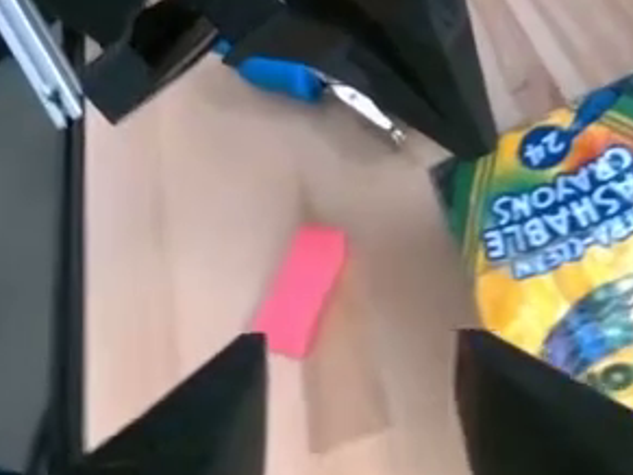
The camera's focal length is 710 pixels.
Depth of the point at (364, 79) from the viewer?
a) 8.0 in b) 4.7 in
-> a
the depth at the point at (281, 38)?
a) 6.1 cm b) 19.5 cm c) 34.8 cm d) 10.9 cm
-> b
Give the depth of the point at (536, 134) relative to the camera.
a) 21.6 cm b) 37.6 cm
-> a
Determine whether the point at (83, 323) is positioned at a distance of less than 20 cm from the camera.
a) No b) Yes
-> a
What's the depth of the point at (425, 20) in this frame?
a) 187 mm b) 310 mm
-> a
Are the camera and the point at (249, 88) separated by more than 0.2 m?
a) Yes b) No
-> a
